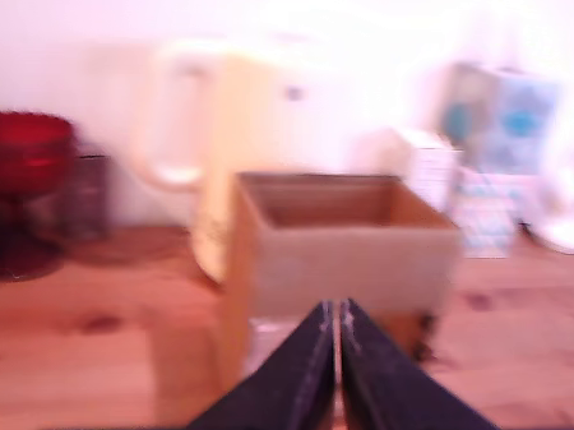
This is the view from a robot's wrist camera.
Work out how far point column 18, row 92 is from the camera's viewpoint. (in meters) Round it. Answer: 0.62 meters
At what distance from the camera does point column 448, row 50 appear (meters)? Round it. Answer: 0.69 meters
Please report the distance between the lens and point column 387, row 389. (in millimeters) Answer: 88 millimeters
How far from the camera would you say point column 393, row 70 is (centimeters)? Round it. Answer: 69 centimeters
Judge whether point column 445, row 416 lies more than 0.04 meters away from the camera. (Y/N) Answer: Y
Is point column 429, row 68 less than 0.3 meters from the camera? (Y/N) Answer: N
